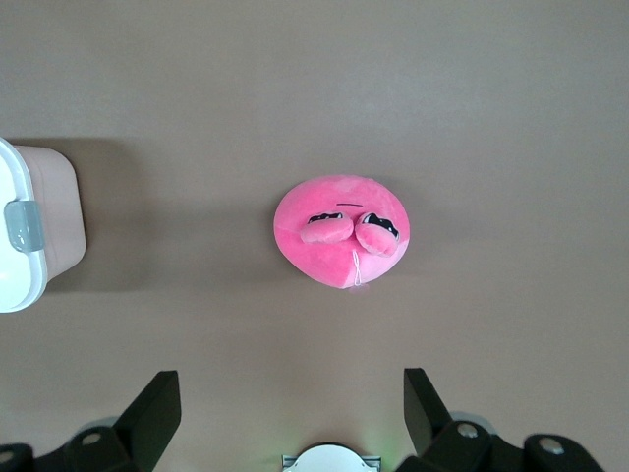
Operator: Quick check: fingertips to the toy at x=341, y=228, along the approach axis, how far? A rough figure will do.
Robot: Around 27 centimetres
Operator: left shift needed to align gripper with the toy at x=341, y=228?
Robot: No
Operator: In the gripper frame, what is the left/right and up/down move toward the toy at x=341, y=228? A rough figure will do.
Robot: Right 4 centimetres, up 4 centimetres
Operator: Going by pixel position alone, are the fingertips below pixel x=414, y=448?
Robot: No
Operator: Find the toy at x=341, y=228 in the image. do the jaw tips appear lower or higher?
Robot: Lower
